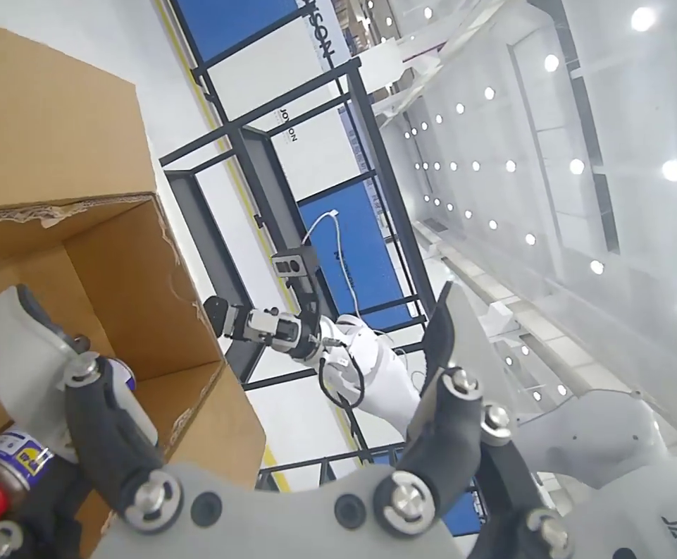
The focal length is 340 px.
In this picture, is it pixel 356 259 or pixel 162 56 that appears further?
pixel 356 259

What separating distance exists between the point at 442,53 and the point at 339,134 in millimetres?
3386

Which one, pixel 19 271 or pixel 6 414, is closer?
pixel 6 414

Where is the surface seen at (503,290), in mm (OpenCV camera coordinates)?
(2759, 187, 6170)

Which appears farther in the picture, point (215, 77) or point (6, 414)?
point (215, 77)

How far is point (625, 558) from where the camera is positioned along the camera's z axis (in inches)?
12.61

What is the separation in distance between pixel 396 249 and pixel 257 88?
6.234 ft

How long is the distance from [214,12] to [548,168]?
4.683 meters

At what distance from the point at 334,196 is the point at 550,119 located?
3.519 m

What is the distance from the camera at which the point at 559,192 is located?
16.588 feet

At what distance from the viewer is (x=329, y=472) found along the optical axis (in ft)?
5.603

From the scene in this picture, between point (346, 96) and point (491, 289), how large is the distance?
18.723 feet

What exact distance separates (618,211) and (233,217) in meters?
4.589

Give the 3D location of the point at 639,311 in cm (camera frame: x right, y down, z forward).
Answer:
(377.4, 39.6, 467.0)

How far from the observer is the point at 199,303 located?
39.9cm

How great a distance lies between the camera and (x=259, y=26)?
2.601 metres

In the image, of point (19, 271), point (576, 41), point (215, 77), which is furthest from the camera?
point (576, 41)

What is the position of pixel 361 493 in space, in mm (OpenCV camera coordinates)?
(4, 36, 59)

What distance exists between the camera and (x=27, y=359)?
6.9 cm

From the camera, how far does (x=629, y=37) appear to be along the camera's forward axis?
11.779 feet

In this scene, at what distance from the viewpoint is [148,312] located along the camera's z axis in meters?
0.401

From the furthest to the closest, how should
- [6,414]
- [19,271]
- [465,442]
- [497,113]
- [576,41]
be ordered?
1. [497,113]
2. [576,41]
3. [19,271]
4. [6,414]
5. [465,442]

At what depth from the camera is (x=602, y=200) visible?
180.51 inches
